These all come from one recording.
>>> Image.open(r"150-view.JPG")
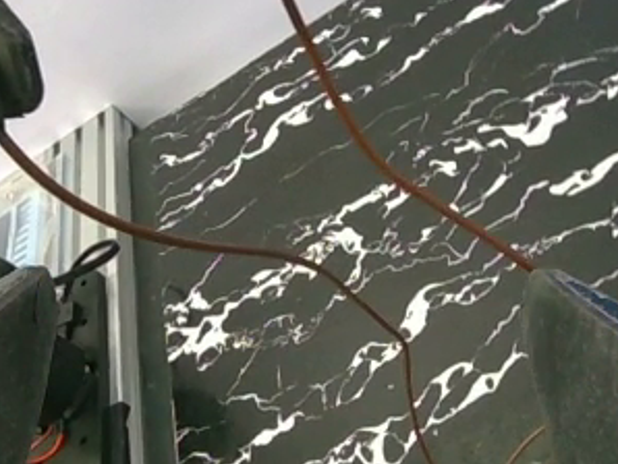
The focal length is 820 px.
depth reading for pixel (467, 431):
41.7 cm.
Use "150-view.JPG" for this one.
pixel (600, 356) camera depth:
11.6 cm.
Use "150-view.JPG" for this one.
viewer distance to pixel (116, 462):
52.7 cm.
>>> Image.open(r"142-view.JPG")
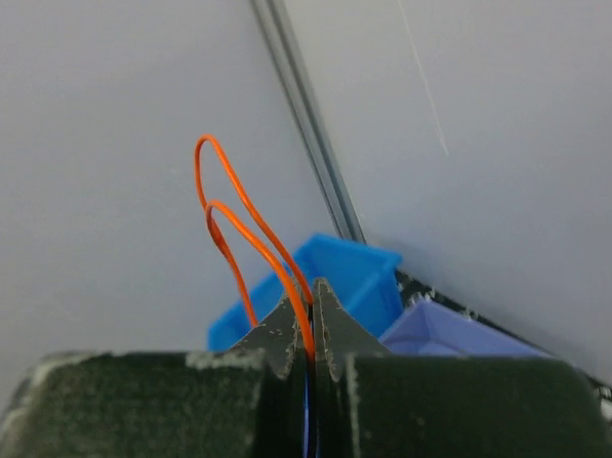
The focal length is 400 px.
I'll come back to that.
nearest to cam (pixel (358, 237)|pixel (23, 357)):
Pixel (23, 357).
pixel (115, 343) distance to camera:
53.7 cm.
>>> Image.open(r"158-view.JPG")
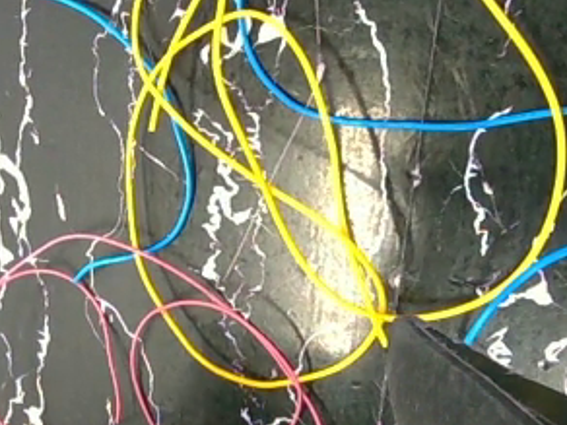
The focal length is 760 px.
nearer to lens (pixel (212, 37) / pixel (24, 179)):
Pixel (212, 37).
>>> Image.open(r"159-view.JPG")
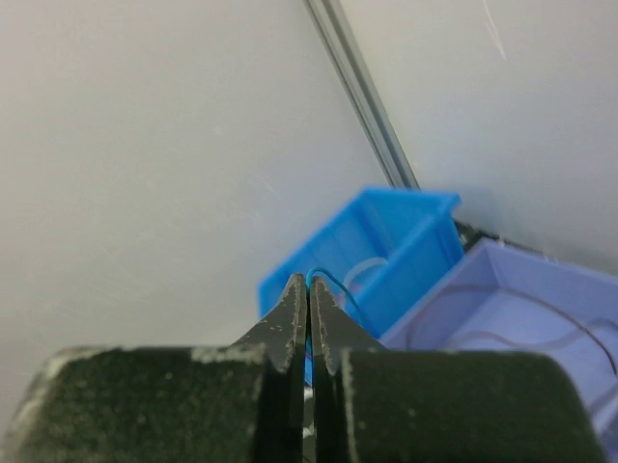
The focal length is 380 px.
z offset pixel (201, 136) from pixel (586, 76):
21.1 cm.
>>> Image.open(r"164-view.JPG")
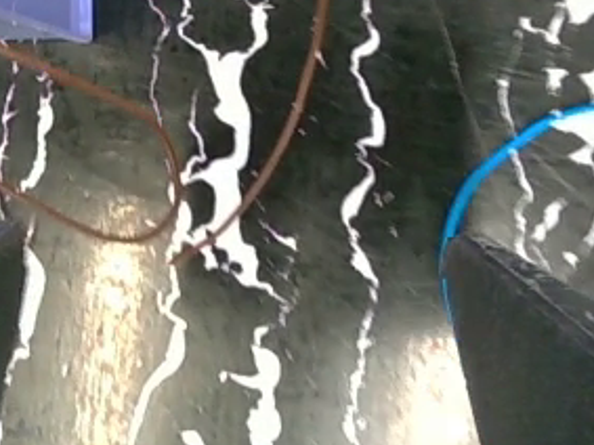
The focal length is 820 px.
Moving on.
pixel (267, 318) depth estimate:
22.4 cm.
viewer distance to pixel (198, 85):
21.7 cm.
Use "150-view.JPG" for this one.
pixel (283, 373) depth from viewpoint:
50.1 cm.
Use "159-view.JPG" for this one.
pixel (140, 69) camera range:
42.5 cm.
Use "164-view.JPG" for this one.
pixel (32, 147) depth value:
22.1 cm.
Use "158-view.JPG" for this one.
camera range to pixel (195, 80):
24.6 cm.
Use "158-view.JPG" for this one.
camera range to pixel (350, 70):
22.4 cm.
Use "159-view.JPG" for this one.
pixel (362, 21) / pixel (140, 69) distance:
26.0 cm.
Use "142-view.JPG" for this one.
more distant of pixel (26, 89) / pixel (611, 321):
Pixel (26, 89).
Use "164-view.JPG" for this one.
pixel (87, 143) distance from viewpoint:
22.0 cm.
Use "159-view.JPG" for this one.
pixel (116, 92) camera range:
42.3 cm.
